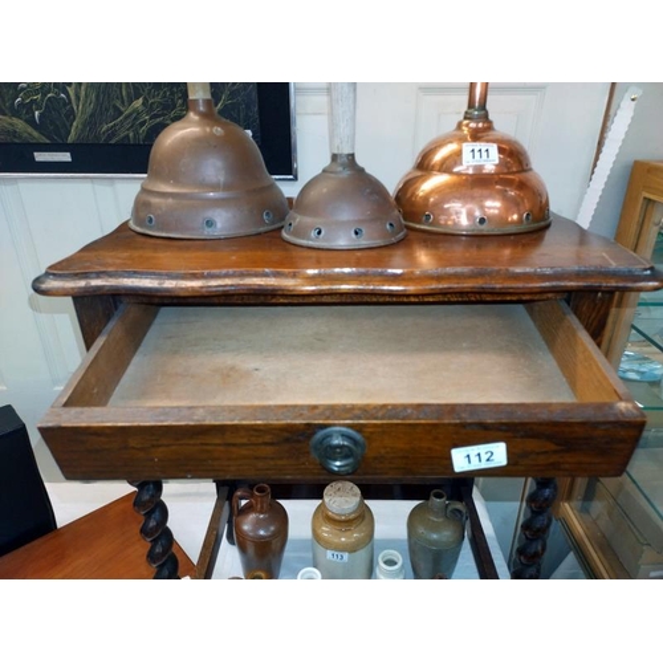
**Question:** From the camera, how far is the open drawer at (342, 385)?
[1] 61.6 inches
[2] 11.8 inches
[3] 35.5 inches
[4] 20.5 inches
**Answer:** [3]

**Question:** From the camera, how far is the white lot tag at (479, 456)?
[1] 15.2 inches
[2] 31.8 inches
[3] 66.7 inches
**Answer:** [2]

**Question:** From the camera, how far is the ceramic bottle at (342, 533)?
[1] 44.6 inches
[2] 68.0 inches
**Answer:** [1]

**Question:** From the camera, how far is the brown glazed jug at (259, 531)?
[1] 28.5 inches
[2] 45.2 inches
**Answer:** [2]

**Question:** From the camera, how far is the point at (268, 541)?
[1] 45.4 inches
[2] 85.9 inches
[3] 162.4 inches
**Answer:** [1]

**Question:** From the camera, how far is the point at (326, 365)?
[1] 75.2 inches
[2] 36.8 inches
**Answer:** [2]

